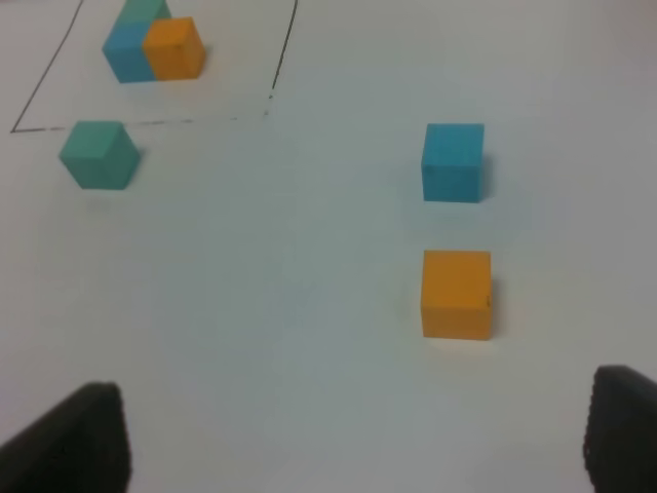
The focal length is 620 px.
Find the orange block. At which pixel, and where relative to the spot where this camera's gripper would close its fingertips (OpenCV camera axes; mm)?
(457, 294), offset (70, -6, 232)

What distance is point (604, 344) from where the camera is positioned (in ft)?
1.159

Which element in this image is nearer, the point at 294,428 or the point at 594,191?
the point at 294,428

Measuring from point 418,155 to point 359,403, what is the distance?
19.8 cm

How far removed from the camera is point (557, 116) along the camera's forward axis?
463mm

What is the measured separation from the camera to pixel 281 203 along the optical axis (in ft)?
1.498

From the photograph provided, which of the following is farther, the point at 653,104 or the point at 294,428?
the point at 653,104

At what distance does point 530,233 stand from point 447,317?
95 millimetres

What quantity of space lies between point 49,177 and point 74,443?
0.465 metres

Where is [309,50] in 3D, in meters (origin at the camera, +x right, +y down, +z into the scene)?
(-0.015, -0.178, 0.556)

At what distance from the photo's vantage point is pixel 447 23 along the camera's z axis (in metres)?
0.548

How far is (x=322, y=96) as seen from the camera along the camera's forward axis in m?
0.518

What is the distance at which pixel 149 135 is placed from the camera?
523 mm

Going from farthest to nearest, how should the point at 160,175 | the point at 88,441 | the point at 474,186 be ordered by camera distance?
the point at 160,175, the point at 474,186, the point at 88,441

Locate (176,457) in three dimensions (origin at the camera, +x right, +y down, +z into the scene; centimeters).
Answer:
(-8.6, 11.8, 35.5)

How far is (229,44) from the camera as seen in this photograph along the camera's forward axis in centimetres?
57.8

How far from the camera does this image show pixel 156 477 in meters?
0.350

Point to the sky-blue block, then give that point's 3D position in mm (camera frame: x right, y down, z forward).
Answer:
(453,161), at (83, -58, 407)

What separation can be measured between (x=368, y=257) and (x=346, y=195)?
0.192ft
